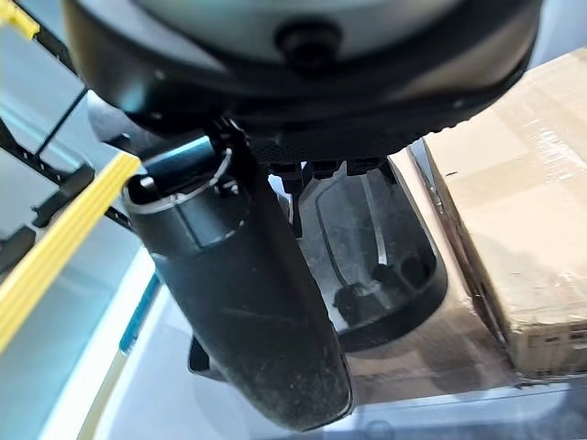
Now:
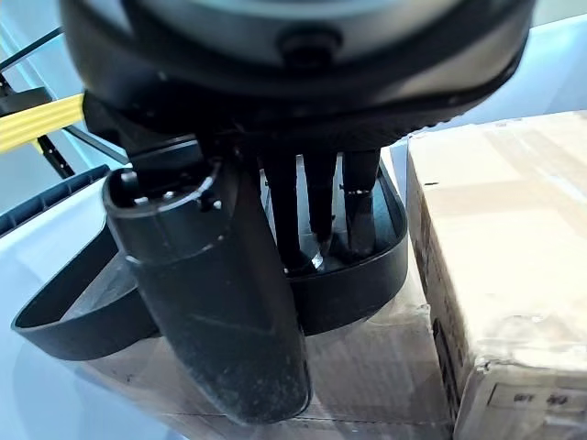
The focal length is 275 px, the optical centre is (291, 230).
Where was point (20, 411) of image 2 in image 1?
[217, 424]
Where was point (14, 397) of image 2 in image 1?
[210, 417]
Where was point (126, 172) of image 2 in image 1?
on the gripper
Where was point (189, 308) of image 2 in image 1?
on the gripper
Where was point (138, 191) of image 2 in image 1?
on the gripper
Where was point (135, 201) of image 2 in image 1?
on the gripper
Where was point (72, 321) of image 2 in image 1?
hidden
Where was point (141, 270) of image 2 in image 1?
on the gripper
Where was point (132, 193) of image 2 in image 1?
on the gripper
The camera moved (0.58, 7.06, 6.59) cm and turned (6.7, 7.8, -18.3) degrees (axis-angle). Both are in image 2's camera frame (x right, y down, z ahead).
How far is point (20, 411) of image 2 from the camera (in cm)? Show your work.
In image 1: (217, 424)
Lens distortion: too large to triangulate
Estimated depth ≈ 18.5 cm
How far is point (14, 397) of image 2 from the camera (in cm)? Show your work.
In image 1: (210, 417)
Lens distortion: too large to triangulate
Estimated depth ≈ 18.5 cm
